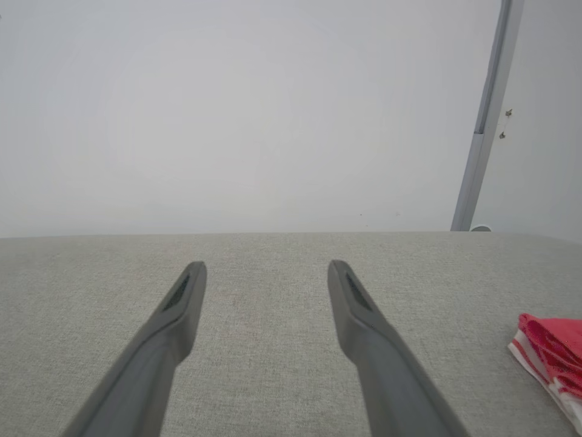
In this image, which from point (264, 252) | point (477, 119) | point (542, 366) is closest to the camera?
point (542, 366)

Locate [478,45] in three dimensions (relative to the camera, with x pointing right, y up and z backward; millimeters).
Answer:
(277, 257, -460)

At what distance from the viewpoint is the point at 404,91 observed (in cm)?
48.9

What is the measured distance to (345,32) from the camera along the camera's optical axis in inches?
17.68

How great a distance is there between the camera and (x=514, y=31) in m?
0.454

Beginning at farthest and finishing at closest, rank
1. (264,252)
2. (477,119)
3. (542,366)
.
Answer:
(477,119) → (264,252) → (542,366)

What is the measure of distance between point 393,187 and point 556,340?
384mm

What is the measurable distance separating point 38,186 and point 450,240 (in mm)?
725

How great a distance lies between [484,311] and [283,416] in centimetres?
19.6

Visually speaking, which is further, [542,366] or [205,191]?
[205,191]

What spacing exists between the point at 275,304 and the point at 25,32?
0.571 m

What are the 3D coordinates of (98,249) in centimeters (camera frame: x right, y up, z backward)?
(-27.2, -4.4, -39.6)

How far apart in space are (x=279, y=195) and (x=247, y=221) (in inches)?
3.42

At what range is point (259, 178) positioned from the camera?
1.811 feet

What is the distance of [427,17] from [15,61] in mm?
658

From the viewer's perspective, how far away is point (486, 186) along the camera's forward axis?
576 mm

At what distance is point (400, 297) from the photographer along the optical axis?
288 millimetres

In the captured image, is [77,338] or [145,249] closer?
[77,338]

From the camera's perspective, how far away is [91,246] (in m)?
0.409

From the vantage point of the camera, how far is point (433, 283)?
0.307 meters

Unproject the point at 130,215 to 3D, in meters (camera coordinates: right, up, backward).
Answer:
(-0.329, 0.006, -0.580)

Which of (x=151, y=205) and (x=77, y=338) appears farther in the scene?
(x=151, y=205)

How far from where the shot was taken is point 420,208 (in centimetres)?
58.0
